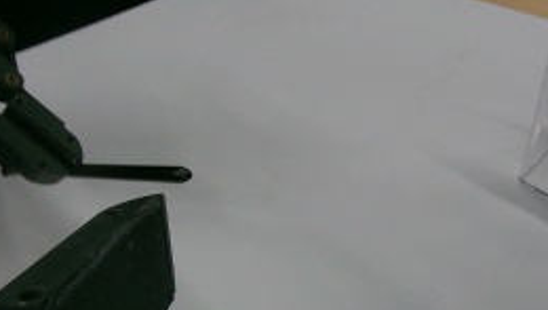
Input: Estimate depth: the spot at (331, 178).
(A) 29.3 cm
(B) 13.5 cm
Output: (A)
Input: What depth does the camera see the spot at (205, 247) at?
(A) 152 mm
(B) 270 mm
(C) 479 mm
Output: (B)
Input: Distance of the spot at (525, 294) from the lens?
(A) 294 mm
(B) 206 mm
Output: (B)
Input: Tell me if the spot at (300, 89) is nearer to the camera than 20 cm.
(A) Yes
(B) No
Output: (B)
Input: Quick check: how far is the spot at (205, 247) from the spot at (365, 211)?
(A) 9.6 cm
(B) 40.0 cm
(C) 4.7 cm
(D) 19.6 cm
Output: (A)
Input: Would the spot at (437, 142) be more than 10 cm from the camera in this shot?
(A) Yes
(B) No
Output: (A)
